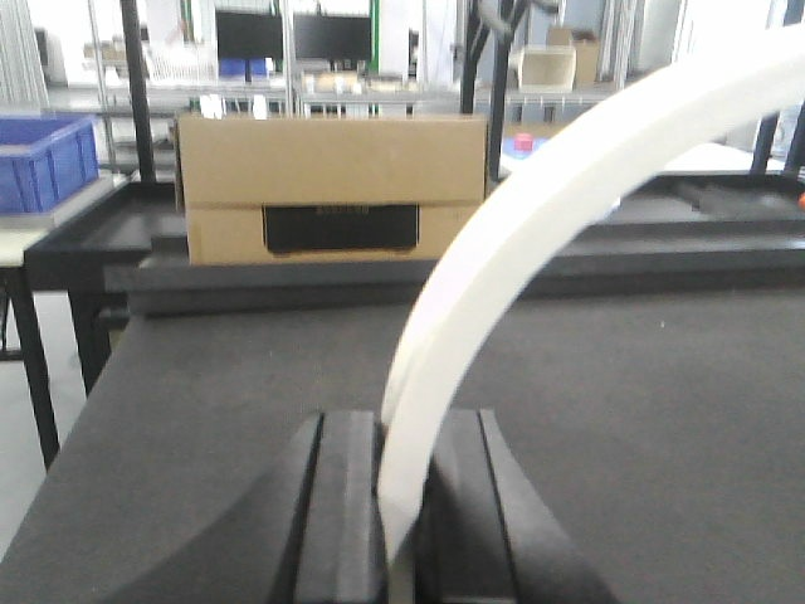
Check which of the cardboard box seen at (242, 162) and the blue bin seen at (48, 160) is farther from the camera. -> My answer is the blue bin.
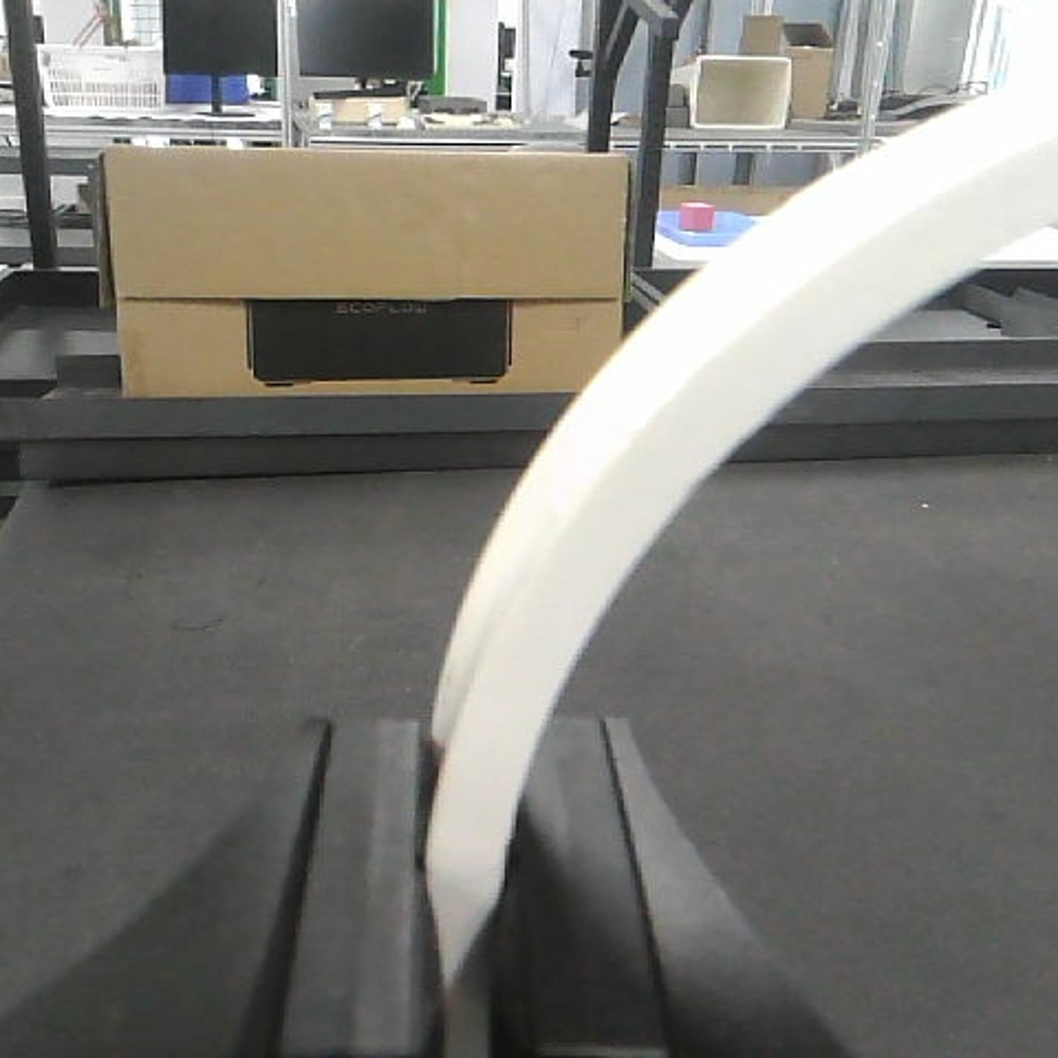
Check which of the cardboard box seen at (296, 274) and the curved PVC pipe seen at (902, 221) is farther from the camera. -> My answer is the cardboard box.
